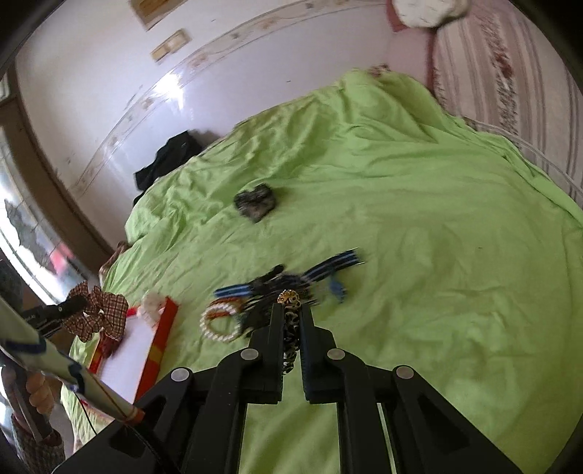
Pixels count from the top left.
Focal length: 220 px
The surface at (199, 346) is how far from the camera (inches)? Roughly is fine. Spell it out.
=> twelve inches
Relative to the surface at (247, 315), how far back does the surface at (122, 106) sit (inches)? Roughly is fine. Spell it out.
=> fifteen inches
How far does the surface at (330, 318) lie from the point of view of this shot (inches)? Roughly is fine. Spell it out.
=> nine inches
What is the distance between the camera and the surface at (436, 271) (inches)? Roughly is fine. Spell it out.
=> eight inches
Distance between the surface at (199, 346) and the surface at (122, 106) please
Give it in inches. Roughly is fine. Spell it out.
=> forty-three inches
